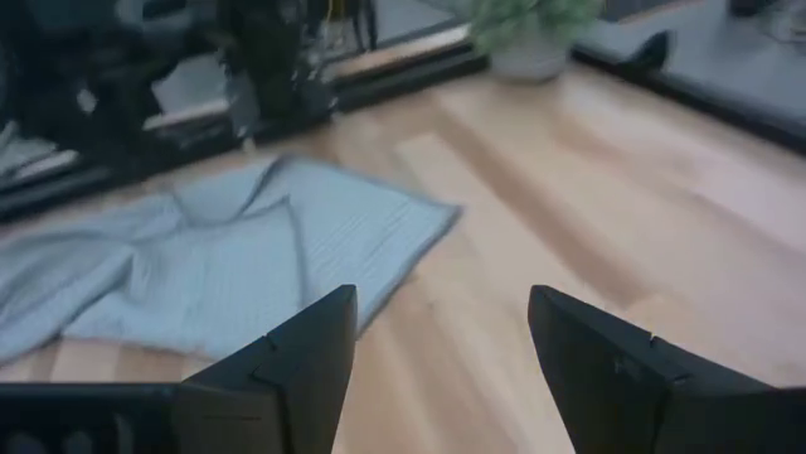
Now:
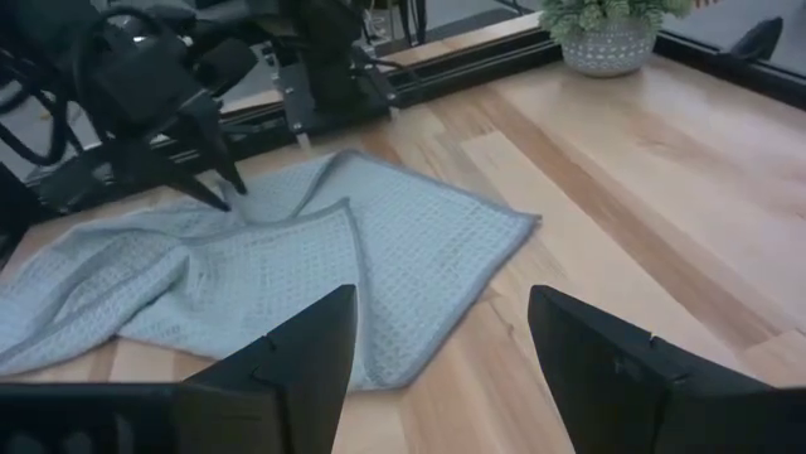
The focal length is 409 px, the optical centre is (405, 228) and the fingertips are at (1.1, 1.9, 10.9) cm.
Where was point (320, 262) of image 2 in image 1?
[261, 257]
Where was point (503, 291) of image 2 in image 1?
[423, 273]
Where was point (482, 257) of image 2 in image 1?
[409, 245]
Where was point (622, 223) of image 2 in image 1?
[534, 211]
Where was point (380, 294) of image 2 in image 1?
[315, 282]
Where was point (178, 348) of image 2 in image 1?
[122, 343]
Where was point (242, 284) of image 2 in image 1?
[185, 279]
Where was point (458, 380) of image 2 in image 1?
[384, 358]
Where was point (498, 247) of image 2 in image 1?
[423, 236]
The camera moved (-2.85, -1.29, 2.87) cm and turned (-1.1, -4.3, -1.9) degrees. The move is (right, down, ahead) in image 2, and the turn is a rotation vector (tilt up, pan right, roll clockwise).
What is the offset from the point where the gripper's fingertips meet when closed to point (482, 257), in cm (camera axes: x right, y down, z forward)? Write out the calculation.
Same point in image 1: (409, 245)
Lens distortion: small
Without the rotation = (409, 245) rotated by (1.1, 4.3, 1.9) degrees = (439, 238)
Parallax in x = 439 − 482 = -43 px
Pixels from centre = 439 − 405 = 34 px
Depth = (focal length × move right − pixels from centre × move ahead) / parallax = (409 × (-2.85) − 34 × 2.87) / (-43) = (-1165.65 − 97.58) / (-43) = -1263.23 / (-43) = 29.4 cm
Right of the camera = (x − centre x) × depth / focal length = (482 − 405) × 29.4 / 409 = 5.5 cm
Down from the camera = (y − centre y) × depth / focal length = (257 − 228) × 29.4 / 409 = 2.1 cm
From the fingertips = (right, down, depth) − fingertips = (5.5, 2.1, 29.4) − (1.1, 1.9, 10.9) = (4.4, 0.2, 18.5) cm
Would the fingertips close on that exact spot? no
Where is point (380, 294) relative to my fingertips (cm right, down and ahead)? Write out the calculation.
Same point in image 1: (315, 282)
Lens distortion: small
Without the rotation = (315, 282) rotated by (1.1, 4.3, 1.9) degrees = (345, 271)
Parallax in x = 345 − 380 = -35 px
Pixels from centre = 345 − 405 = -60 px
Depth = (focal length × move right − pixels from centre × move ahead) / parallax = (409 × (-2.85) − (-60) × 2.87) / (-35) = (-1165.65 − (-172.2)) / (-35) = -993.45 / (-35) = 28.4 cm
Right of the camera = (x − centre x) × depth / focal length = (380 − 405) × 28.4 / 409 = -1.7 cm
Down from the camera = (y − centre y) × depth / focal length = (294 − 228) × 28.4 / 409 = 4.6 cm
From the fingertips = (right, down, depth) − fingertips = (-1.7, 4.6, 28.4) − (1.1, 1.9, 10.9) = (-2.8, 2.7, 17.5) cm
Would the fingertips close on that exact spot? no
